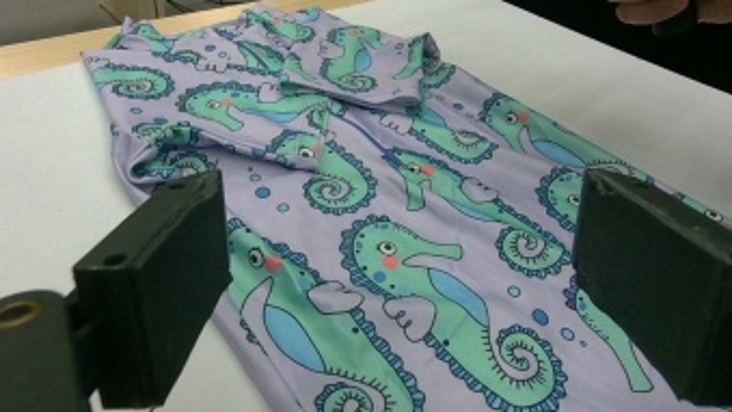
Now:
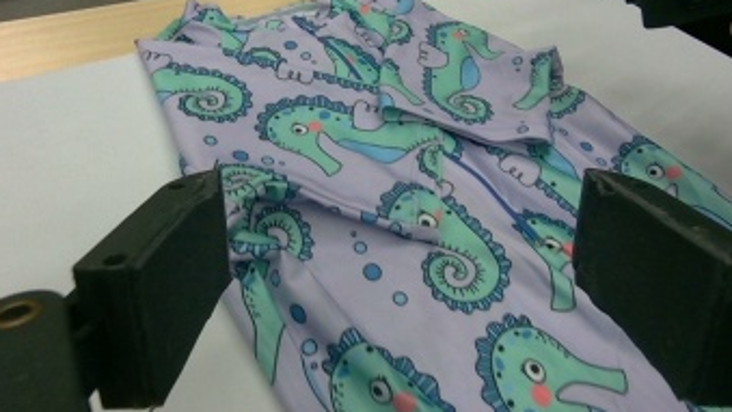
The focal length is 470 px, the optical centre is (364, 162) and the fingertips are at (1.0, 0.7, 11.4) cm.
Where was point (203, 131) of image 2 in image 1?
[131, 105]
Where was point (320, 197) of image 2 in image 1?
[218, 137]
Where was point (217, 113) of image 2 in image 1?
[143, 94]
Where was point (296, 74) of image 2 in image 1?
[212, 66]
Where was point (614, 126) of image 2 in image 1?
[478, 88]
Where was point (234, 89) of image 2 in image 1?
[160, 79]
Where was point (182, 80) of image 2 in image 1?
[117, 75]
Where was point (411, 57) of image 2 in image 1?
[312, 51]
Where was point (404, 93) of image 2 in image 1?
[301, 74]
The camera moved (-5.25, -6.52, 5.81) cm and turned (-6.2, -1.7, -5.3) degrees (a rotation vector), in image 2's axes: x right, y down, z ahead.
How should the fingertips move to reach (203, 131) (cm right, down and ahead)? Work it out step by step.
In image 1: (131, 105)
Lens distortion: small
With the camera's turn undone = (131, 105) rotated by (6.2, 1.7, 5.3) degrees = (152, 33)
Disparity in y = 33 - 131 = -98 px
Pixels from centre = 33 - 162 = -129 px
Depth = (focal length * move down - pixels from centre * move ahead) / disparity = (470 * (-6.52) - (-129) * 5.81) / (-98) = (-3064.4 - (-749.49)) / (-98) = -2314.91 / (-98) = 23.6 cm
Right of the camera = (x - centre x) * depth / focal length = (203 - 364) * 23.6 / 470 = -8.1 cm
Down from the camera = (y - centre y) * depth / focal length = (131 - 162) * 23.6 / 470 = -1.6 cm
From the fingertips = (right, down, depth) - fingertips = (-8.1, -1.6, 23.6) - (1.0, 0.7, 11.4) = (-9.1, -2.3, 12.2) cm
If I closed now, would that point be between the fingertips? no
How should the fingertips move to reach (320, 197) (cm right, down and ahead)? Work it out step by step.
In image 1: (218, 137)
Lens distortion: small
With the camera's turn undone = (218, 137) rotated by (6.2, 1.7, 5.3) degrees = (237, 73)
Disparity in y = 73 - 197 = -124 px
Pixels from centre = 73 - 162 = -89 px
Depth = (focal length * move down - pixels from centre * move ahead) / disparity = (470 * (-6.52) - (-89) * 5.81) / (-124) = (-3064.4 - (-517.09)) / (-124) = -2547.31 / (-124) = 20.5 cm
Right of the camera = (x - centre x) * depth / focal length = (320 - 364) * 20.5 / 470 = -1.9 cm
Down from the camera = (y - centre y) * depth / focal length = (197 - 162) * 20.5 / 470 = 1.5 cm
From the fingertips = (right, down, depth) - fingertips = (-1.9, 1.5, 20.5) - (1.0, 0.7, 11.4) = (-2.9, 0.8, 9.1) cm
If I closed now, would that point be between the fingertips? no
